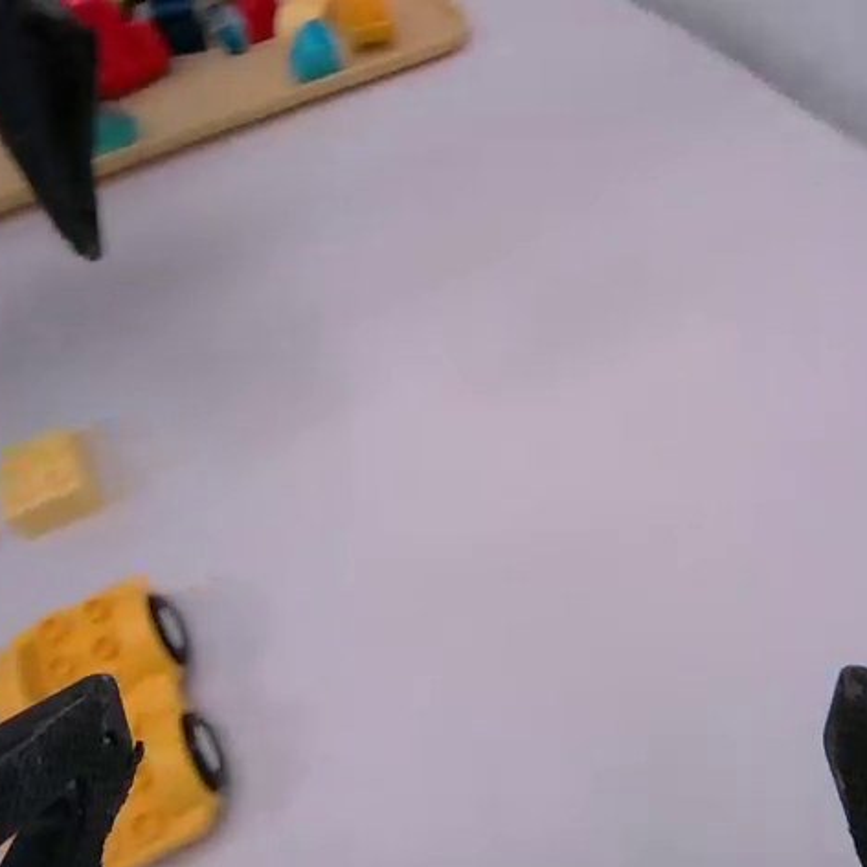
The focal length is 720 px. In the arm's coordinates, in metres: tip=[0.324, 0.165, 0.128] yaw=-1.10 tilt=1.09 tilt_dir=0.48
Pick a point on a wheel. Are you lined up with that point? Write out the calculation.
Wheel: pixel (204, 748)
Going straight down, the gripper lands at: (502, 865)
Gap right in the picture ≈ -0.099 m
Gap up in the picture ≈ 0.035 m
Picture right, in the arm's axes = (cos(yaw), sin(yaw)) = (cos(-1.10), sin(-1.10)) = (0.454, -0.891)
Picture up, in the arm's axes = (-sin(yaw), cos(yaw)) = (0.891, 0.454)
Move = gap right × picture right + gap up × picture up = -0.099 × (0.454, -0.891) + 0.035 × (0.891, 0.454) = (-0.014, 0.104) m
New position = tip + move = (0.324, 0.165) + (-0.014, 0.104) = (0.310, 0.269) m
Distance to move = √((-0.014)² + 0.104²) = 0.105 m
Lined up (within 0.02 m)? 0.105 ≥ 0.02, so no
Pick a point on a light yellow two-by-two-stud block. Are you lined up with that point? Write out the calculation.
Light yellow two-by-two-stud block: pixel (50, 487)
Going straight down, the gripper lands at: (502, 865)
Gap right in the picture ≈ -0.182 m
Gap up in the picture ≈ 0.135 m
Picture right, in the arm's axes = (cos(yaw), sin(yaw)) = (cos(-1.10), sin(-1.10)) = (0.454, -0.891)
Picture up, in the arm's axes = (-sin(yaw), cos(yaw)) = (0.891, 0.454)
Move = gap right × picture right + gap up × picture up = -0.182 × (0.454, -0.891) + 0.135 × (0.891, 0.454) = (0.038, 0.223) m
New position = tip + move = (0.324, 0.165) + (0.038, 0.223) = (0.362, 0.388) m
Distance to move = √(0.038² + 0.223²) = 0.226 m
Lined up (within 0.02 m)? 0.226 ≥ 0.02, so no
